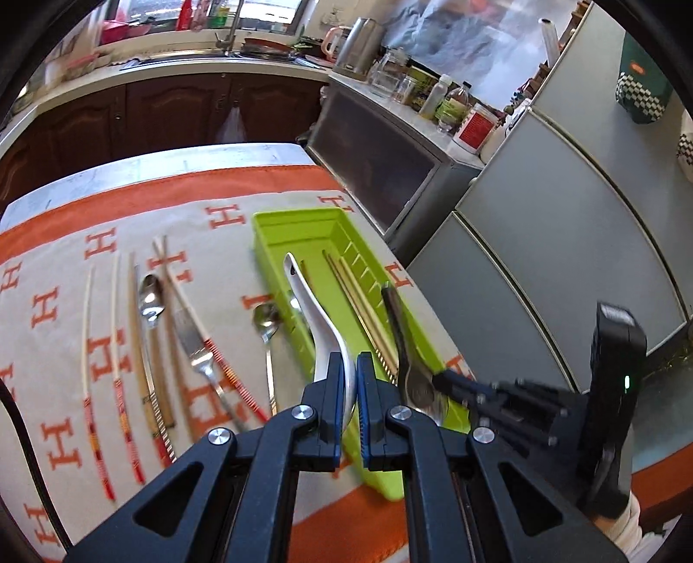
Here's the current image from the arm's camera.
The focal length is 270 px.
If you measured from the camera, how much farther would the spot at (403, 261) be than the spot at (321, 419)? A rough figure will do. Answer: Roughly 764 millimeters.
